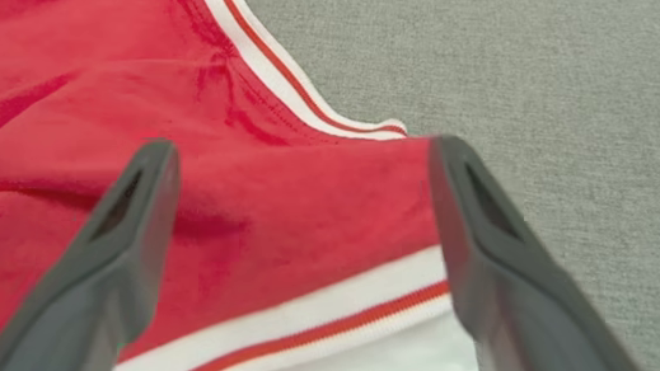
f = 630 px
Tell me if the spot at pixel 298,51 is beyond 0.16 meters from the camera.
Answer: yes
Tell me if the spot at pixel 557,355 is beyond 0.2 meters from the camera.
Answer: no
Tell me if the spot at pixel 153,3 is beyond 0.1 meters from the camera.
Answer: yes
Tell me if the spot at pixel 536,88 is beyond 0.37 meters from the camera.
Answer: no
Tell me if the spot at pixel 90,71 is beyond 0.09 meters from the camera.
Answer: yes
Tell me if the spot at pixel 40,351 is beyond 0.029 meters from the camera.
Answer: yes
